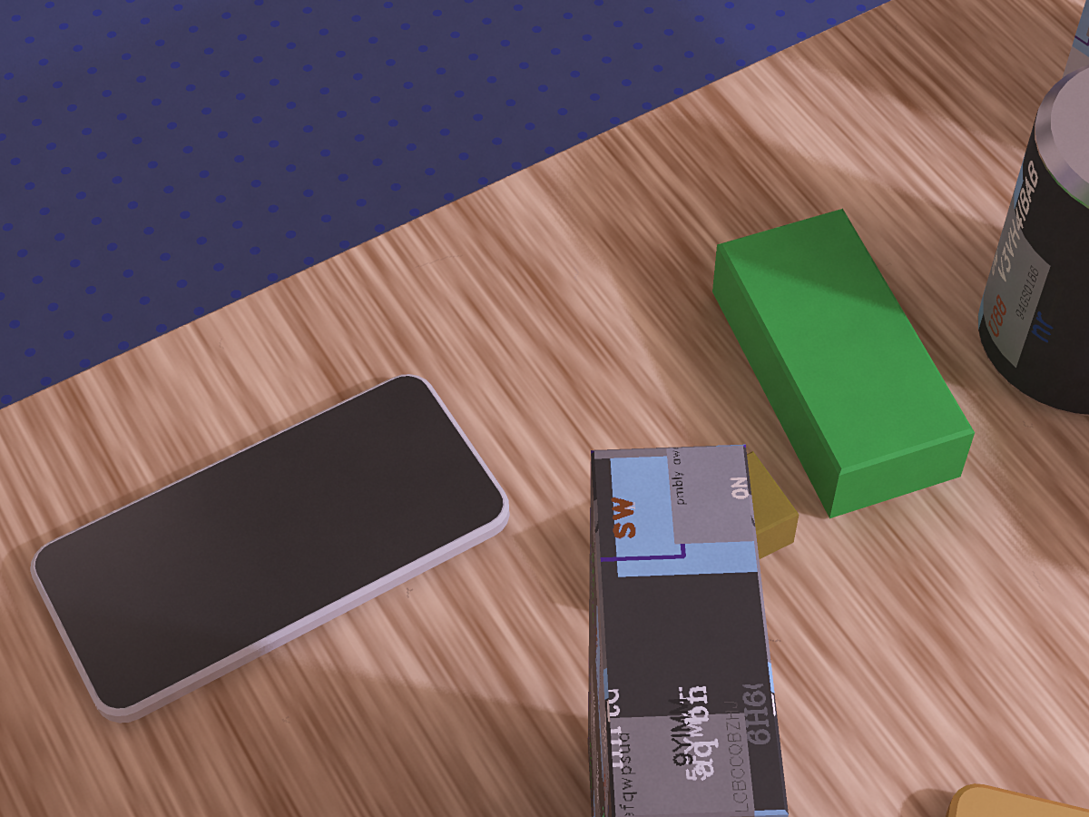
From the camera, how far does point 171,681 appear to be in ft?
1.920

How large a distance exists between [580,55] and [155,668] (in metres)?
1.099

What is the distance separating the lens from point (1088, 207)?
565 mm

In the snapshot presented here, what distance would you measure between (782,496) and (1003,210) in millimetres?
173

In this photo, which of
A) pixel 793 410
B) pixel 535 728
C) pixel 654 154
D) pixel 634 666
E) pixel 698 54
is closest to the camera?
pixel 634 666

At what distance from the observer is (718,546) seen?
422 millimetres

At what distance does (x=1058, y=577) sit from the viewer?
2.005 feet

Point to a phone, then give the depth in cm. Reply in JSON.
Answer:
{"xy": [266, 546], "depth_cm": 61.3}

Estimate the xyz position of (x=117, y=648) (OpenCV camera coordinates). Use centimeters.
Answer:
(-13.9, 7.8, 59.2)

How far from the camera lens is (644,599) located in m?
0.414

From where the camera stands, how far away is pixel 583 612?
0.607m

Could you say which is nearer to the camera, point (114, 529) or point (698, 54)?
point (114, 529)

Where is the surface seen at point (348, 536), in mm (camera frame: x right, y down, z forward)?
(-66, 43, 615)

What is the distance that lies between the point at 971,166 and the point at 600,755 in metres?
0.356

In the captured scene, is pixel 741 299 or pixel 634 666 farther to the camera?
pixel 741 299

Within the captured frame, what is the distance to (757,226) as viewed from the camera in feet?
2.297

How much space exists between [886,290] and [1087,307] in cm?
7.4

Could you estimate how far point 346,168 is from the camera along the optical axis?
1.531m
